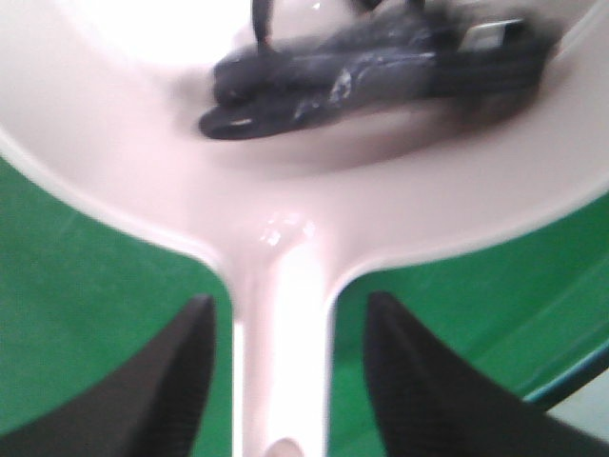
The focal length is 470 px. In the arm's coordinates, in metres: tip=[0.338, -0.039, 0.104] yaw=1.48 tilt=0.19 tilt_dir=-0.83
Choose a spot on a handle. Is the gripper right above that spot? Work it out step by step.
Handle: pixel (280, 361)
Where the gripper would land: (290, 325)
Gap right in the image ≈ -0.002 m
Gap up in the image ≈ -0.007 m
Image right, in the arm's axes = (cos(yaw), sin(yaw)) = (cos(1.48), sin(1.48)) = (0.091, 0.996)
Image up, in the arm's axes = (-sin(yaw), cos(yaw)) = (-0.996, 0.091)
Move = gap right × image right + gap up × image up = -0.002 × (0.091, 0.996) + (-0.007) × (-0.996, 0.091) = (0.007, -0.003) m
Target = tip + move = (0.338, -0.039) + (0.007, -0.003) = (0.345, -0.042) m
Distance to move = √(0.007² + (-0.003)²) = 0.008 m
Lined up (within 0.02 m)? 0.008 < 0.02, so yes
